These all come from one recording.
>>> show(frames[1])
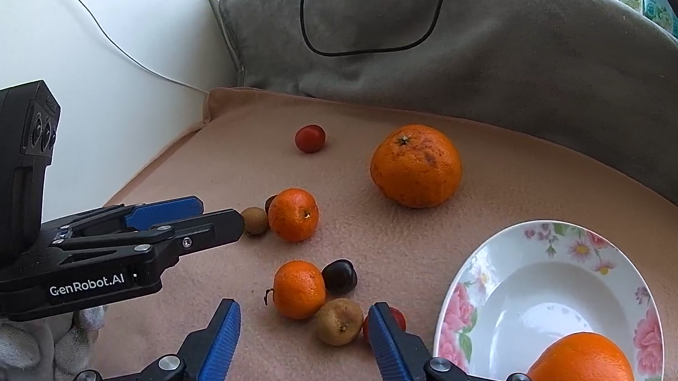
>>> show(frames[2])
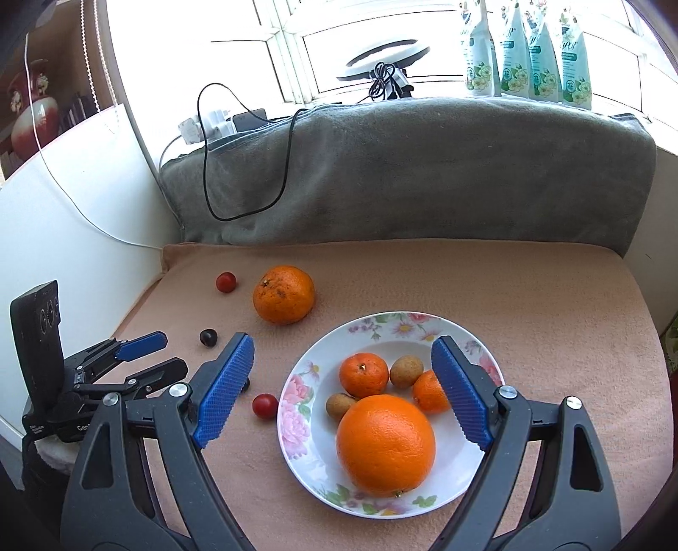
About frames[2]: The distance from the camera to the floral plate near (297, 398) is 19.9 cm.
